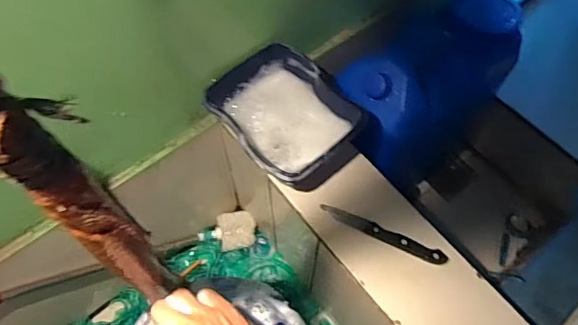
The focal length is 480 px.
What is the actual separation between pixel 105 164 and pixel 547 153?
90.7 centimetres

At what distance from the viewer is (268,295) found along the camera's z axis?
0.649 metres

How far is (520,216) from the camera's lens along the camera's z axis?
1.059 m

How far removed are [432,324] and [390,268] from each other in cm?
8.4

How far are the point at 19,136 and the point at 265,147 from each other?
1.613 feet

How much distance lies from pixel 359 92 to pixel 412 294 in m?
0.306

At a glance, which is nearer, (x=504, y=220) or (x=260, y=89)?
(x=260, y=89)

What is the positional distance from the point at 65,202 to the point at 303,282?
78.9 centimetres

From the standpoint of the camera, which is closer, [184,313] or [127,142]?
[184,313]

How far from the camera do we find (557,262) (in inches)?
31.95

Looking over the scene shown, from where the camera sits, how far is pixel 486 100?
94.9 cm

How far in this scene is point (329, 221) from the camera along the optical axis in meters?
0.686

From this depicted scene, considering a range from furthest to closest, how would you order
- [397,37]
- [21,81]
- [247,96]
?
1. [397,37]
2. [247,96]
3. [21,81]

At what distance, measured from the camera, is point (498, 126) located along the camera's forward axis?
1.094 meters

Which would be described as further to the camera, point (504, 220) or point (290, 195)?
point (504, 220)

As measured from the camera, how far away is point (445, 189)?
3.695 feet

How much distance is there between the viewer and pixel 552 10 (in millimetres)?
1114

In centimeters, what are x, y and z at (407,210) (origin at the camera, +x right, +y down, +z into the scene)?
(16.5, 6.7, 68.5)

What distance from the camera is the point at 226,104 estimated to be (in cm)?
73.8

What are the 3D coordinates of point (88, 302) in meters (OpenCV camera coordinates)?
(-0.417, 0.291, 1.015)

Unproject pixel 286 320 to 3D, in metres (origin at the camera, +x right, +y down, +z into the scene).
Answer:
(-0.003, 0.199, 0.624)

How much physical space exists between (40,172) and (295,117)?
49.9 cm

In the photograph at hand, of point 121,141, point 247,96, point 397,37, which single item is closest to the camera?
point 121,141
